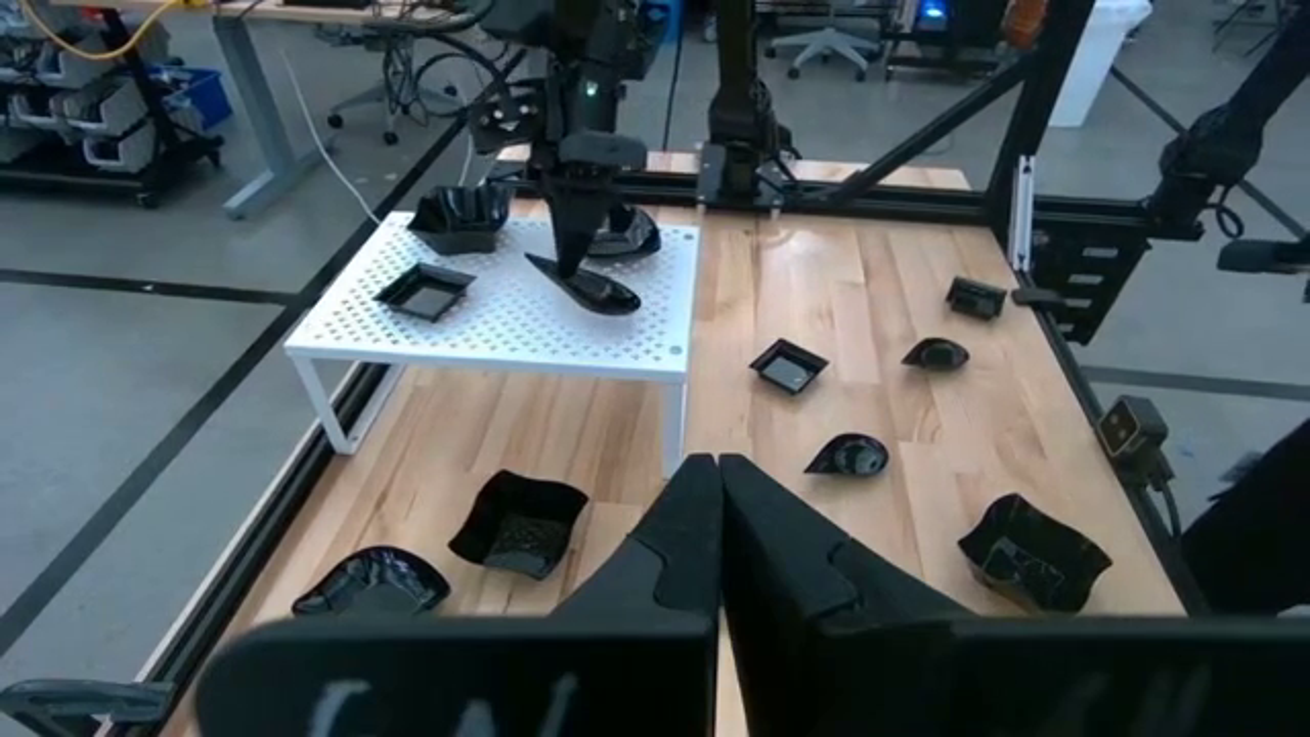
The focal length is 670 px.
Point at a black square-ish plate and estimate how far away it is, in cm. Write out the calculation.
Pixel: (516, 531)
Edges: (476, 505), (568, 544)
Apparent span = sqrt((568 - 476)^2 + (544 - 505)^2) = 100 px
Physical span: about 8.2 cm
Depth = focal length * physical span / apparent span = 670 * 8.2 / 100 = 54.9 cm
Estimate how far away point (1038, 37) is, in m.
0.786
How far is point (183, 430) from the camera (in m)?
1.757
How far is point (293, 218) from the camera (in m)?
2.602
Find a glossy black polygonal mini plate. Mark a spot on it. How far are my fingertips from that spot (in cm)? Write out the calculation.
Where the fingertips would meet: at (722, 490), depth: about 11.0 cm
Glossy black polygonal mini plate: at (383, 582), depth: about 48.6 cm
Ahead = object depth - fingertip depth = 48.6 - 11.0 = 37.6 cm
Right of the fingertips: about -21.4 cm
Down from the fingertips: about 13.4 cm
Straight-line distance = sqrt(ahead^2 + right^2 + down^2) = sqrt(37.6^2 + (-21.4)^2 + 13.4^2) = 45.3 cm
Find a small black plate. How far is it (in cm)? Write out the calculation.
Pixel: (789, 367)
Edges: (763, 352), (812, 379)
Apparent span = sqrt((812 - 763)^2 + (379 - 352)^2) = 56 px
Physical span: about 5.8 cm
Depth = focal length * physical span / apparent span = 670 * 5.8 / 56 = 69.4 cm
